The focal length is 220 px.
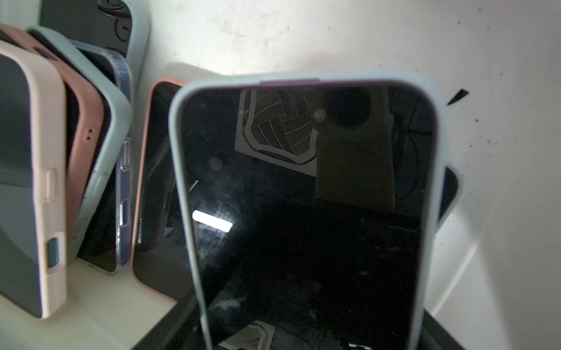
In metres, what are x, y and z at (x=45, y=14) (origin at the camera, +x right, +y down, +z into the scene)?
(-0.157, -0.100, 0.152)

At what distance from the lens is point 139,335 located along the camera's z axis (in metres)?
0.154

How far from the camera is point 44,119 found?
4.33 inches

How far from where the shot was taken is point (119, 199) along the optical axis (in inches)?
6.17

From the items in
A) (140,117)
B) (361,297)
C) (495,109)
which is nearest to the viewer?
(361,297)

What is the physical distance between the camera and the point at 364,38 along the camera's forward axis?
0.114 meters

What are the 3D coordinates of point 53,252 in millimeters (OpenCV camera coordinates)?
(-132, 42, 135)

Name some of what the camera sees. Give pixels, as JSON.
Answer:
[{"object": "light-blue-cased phone", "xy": [304, 200]}]

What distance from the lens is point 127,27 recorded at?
13.9 centimetres

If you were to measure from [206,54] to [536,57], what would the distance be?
6.83 inches

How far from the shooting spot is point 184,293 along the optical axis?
0.170 metres

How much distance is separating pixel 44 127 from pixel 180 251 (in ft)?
0.331

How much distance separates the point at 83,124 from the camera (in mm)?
120

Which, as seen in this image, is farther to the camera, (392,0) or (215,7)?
(215,7)

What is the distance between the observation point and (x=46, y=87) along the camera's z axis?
4.21 inches

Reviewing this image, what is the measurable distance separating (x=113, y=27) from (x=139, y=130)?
6.0 centimetres

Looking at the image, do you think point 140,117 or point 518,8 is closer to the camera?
point 518,8

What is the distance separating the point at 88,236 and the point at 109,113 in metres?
0.097
